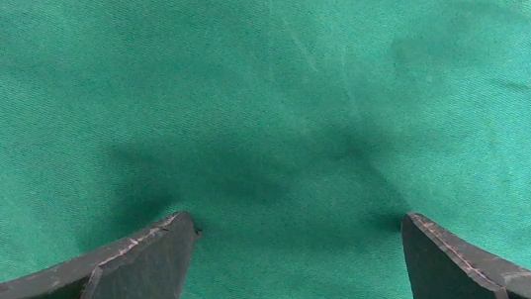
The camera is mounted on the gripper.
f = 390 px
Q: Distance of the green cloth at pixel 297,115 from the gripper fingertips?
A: I'd put it at 0.041 metres.
